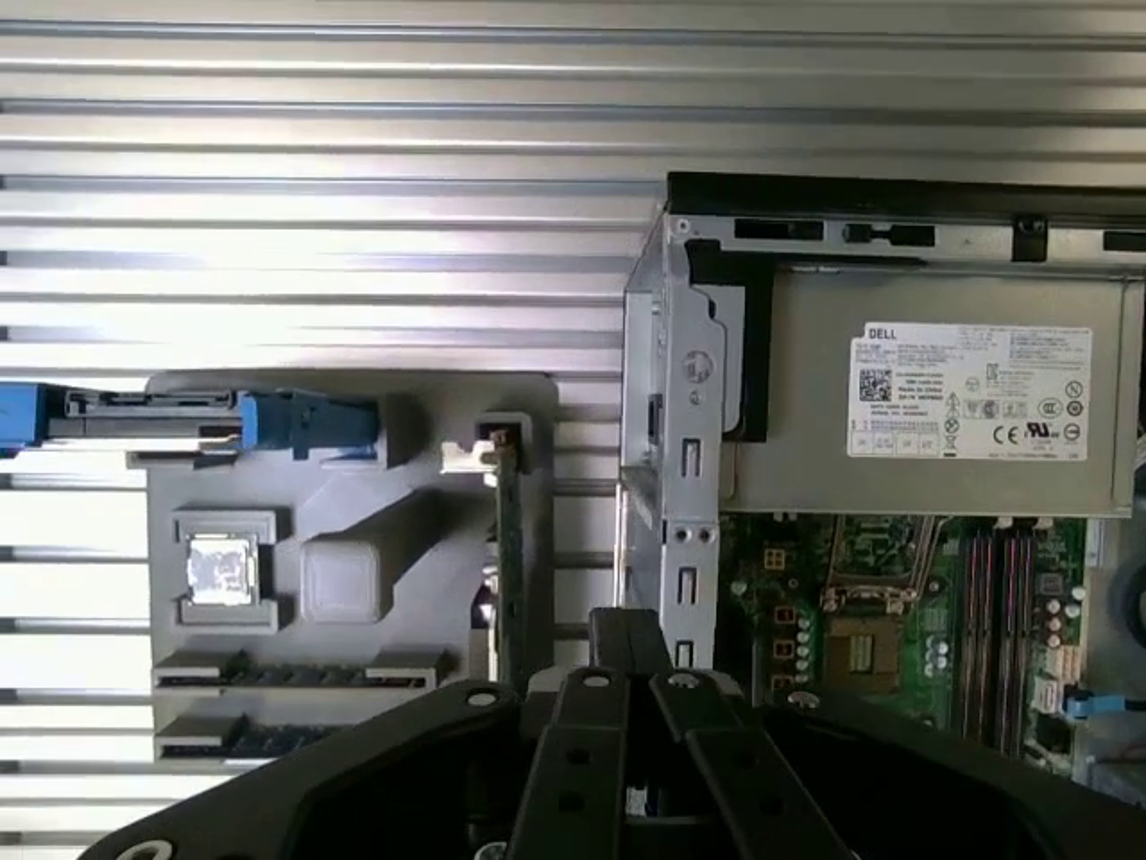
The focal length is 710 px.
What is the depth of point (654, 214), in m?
0.37
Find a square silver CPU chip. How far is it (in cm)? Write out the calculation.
Pixel: (221, 559)
Edges: (187, 569), (256, 569)
Size in the image = 256 − 187 = 69 px
True size ≈ 3.6 cm
Distance = focal length × true size ÷ size in the image = 710 × 3.6 ÷ 69 = 37.0 cm
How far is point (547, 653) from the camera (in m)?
0.38
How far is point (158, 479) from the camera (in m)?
0.37
